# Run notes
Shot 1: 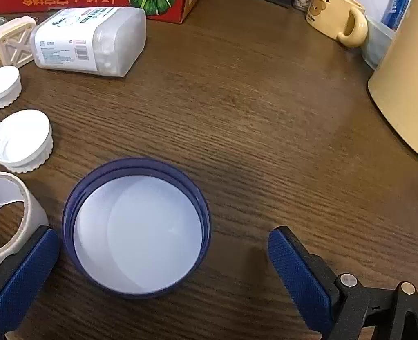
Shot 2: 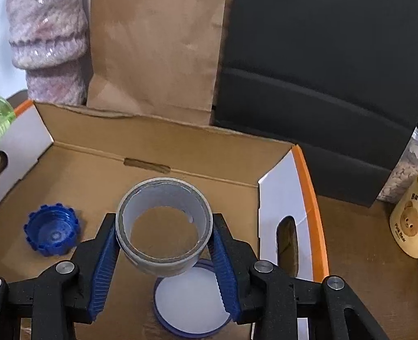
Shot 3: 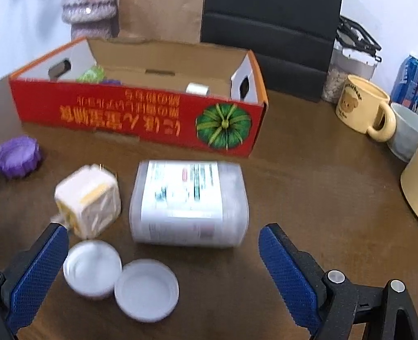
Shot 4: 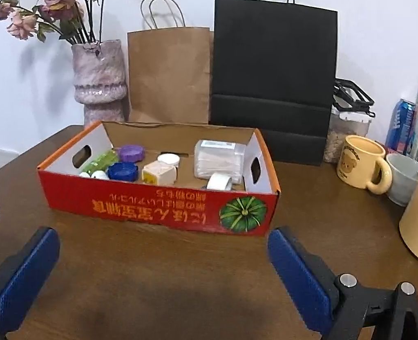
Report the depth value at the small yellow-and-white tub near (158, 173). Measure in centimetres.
38.3
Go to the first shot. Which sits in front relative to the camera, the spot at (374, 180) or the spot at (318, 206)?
spot at (318, 206)
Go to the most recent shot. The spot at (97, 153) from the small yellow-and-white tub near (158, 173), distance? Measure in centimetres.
15.8
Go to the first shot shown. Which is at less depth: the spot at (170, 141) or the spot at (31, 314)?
spot at (31, 314)
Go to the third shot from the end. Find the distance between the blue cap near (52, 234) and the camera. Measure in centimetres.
19.6
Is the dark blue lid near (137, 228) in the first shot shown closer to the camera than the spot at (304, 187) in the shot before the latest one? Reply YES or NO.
YES
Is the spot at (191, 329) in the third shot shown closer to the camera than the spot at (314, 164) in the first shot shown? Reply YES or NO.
YES
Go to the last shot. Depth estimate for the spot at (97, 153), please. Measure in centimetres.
45.2
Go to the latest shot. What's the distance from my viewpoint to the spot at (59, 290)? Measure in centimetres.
21.1
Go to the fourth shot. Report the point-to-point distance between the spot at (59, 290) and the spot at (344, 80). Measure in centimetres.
66.9
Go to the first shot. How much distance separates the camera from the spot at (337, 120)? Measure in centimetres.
20.5
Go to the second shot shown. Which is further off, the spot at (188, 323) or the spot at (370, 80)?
spot at (370, 80)
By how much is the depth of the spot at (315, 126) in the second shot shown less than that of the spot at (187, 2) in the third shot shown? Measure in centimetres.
15.7
